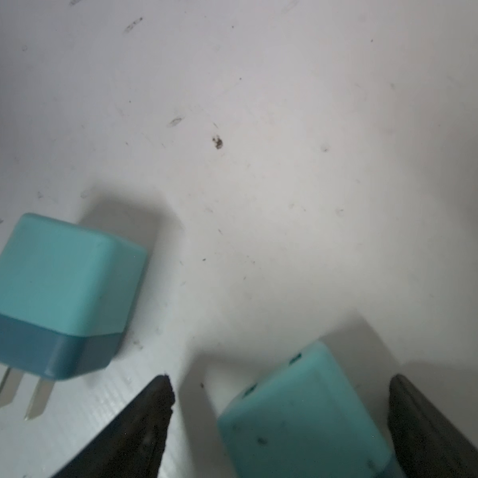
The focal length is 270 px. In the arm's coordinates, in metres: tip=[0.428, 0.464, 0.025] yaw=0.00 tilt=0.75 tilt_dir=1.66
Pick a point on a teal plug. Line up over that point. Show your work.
Teal plug: at (304, 417)
Spot straight below the gripper: (276, 387)
Offset right in the image ≈ 0.009 m
Offset up in the image ≈ -0.003 m
Image right, in the arm's axes = (cos(yaw), sin(yaw)) = (cos(0.00), sin(0.00)) = (1.000, 0.000)
Image up, in the arm's axes = (-sin(yaw), cos(yaw)) = (0.000, 1.000)
Move = offset right · image right + offset up · image up = 0.009 · (1.000, 0.000) + (-0.003) · (0.000, 1.000) = (0.009, -0.003) m
New position = tip + move = (0.428, 0.464) + (0.009, -0.003) = (0.437, 0.461) m
Length of the move = √(0.009² + (-0.003)²) = 0.009 m
Already lined up (within 0.02 m)? 0.009 < 0.02, so yes
